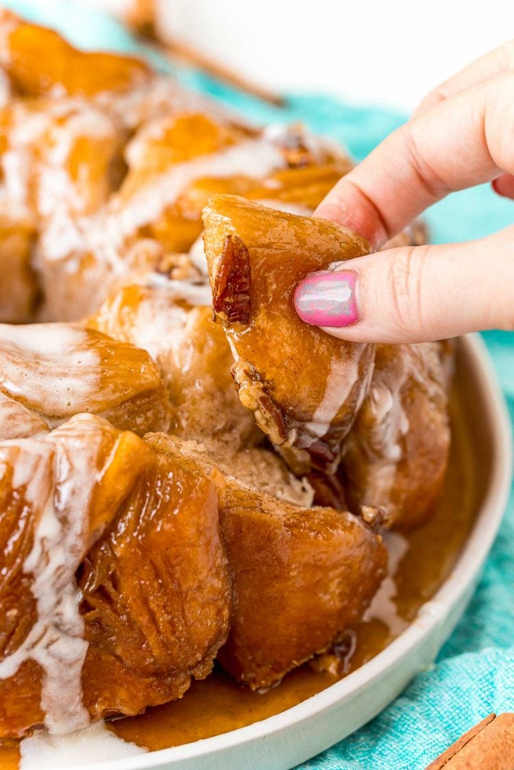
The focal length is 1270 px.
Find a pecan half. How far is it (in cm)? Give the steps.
Location: (233, 283)
Edges: (232, 322), (234, 234)
Apparent size = √((234 - 232)² + (322 - 234)²) = 88 px
Real size ≈ 1.8 cm
Depth = focal length · real size / apparent size = 1270 · 1.8 / 88 = 26.0 cm
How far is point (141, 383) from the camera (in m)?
0.274
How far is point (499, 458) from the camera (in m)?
0.364
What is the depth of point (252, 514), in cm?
26.6
